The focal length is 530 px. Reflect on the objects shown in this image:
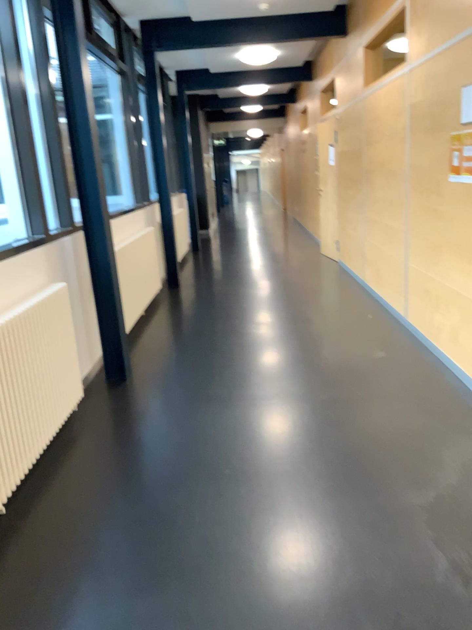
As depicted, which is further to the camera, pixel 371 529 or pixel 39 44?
pixel 39 44

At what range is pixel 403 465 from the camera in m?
2.52

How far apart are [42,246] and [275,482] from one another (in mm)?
1845

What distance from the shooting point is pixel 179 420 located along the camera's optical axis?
3.15 meters

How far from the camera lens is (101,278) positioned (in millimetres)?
3693

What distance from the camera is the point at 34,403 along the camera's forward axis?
2598 mm

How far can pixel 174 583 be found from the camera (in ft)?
6.22

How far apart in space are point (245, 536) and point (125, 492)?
2.19 ft

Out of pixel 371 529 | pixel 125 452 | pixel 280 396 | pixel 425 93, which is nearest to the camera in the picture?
pixel 371 529

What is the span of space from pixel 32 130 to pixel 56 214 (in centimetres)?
62

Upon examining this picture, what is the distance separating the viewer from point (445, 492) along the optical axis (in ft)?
7.58

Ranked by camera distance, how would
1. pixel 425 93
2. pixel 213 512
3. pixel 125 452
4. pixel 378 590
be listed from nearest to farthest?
pixel 378 590 < pixel 213 512 < pixel 125 452 < pixel 425 93

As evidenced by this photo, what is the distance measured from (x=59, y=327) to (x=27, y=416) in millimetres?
652

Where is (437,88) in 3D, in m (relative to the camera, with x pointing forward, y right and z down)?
(3.46, 1.34, -1.44)

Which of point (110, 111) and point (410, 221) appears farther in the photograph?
point (410, 221)

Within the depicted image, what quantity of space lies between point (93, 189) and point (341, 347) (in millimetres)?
2180

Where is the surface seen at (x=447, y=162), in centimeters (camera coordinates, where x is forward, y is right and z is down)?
(337, 136, -93)

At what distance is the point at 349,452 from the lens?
2.65 m

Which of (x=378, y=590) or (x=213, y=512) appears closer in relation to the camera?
(x=378, y=590)

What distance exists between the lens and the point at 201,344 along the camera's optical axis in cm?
447

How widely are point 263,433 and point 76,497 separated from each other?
1.03 m

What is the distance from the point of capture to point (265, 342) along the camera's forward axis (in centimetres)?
435

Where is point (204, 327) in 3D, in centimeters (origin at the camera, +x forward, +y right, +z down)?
(486, -29, 18)
